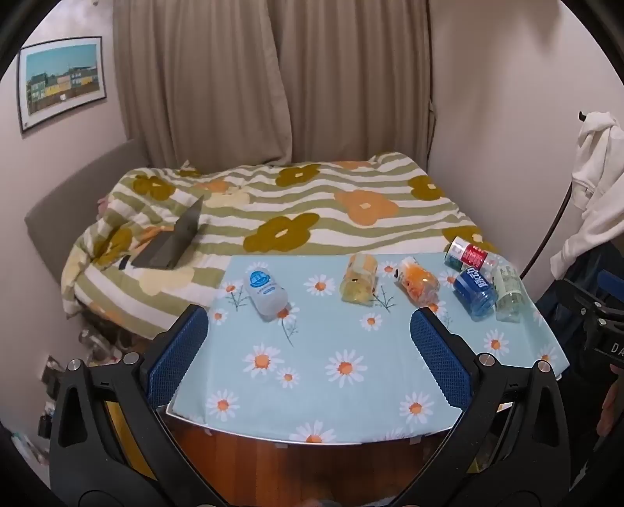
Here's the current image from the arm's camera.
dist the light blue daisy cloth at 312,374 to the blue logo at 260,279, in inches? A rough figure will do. 7
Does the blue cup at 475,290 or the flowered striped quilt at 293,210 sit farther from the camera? flowered striped quilt
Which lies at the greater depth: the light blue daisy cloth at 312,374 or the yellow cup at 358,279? yellow cup
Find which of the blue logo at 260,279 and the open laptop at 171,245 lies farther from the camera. open laptop
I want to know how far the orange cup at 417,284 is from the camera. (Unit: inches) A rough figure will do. 16
